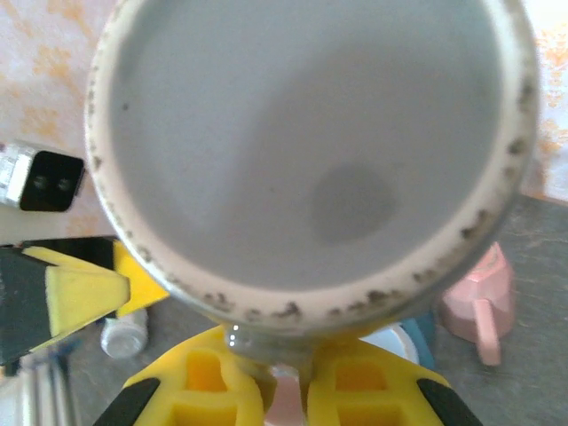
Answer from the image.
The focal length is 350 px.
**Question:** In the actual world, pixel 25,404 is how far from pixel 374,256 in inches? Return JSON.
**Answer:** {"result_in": 30.9}

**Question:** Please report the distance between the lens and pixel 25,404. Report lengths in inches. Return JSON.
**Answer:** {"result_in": 23.3}

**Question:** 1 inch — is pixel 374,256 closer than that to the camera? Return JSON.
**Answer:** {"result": false}

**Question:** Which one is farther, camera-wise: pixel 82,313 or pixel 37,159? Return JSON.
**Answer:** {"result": "pixel 37,159"}

